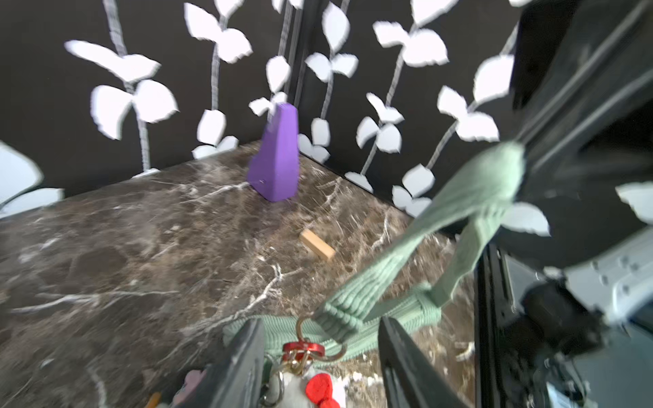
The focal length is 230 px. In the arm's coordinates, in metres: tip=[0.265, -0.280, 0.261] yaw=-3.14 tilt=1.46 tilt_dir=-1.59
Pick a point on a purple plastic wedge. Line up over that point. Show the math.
Purple plastic wedge: pixel (273, 176)
Spot straight below the gripper: below the image
Error right in the image: about -0.069 m
Error up in the image: about 0.403 m
Image right, in the arm's axes = (cos(yaw), sin(yaw)) = (cos(-3.14), sin(-3.14)) = (-1.000, -0.002)
Image up, in the arm's axes = (-sin(yaw), cos(yaw)) = (0.002, -1.000)
Move = error right * image right + error up * image up = -0.069 * (-1.000, -0.002) + 0.403 * (0.002, -1.000) = (0.070, -0.403) m
Goal = tip + move = (0.265, -0.280) + (0.070, -0.403) = (0.335, -0.683) m
Distance to move = sqrt(0.070^2 + (-0.403)^2) = 0.409 m
Lined up before the move (within 0.02 m)? 0.409 >= 0.02, so no
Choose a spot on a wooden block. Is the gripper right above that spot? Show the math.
Wooden block: pixel (309, 238)
Spot straight below the gripper: below the image
Error right in the image: about 0.030 m
Error up in the image: about 0.295 m
Image right, in the arm's axes = (cos(yaw), sin(yaw)) = (cos(-3.14), sin(-3.14)) = (-1.000, -0.002)
Image up, in the arm's axes = (-sin(yaw), cos(yaw)) = (0.002, -1.000)
Move = error right * image right + error up * image up = 0.030 * (-1.000, -0.002) + 0.295 * (0.002, -1.000) = (-0.029, -0.295) m
Goal = tip + move = (0.265, -0.280) + (-0.029, -0.295) = (0.236, -0.575) m
Distance to move = sqrt((-0.029)^2 + (-0.295)^2) = 0.296 m
Lined up (within 0.02 m)? 0.296 >= 0.02, so no
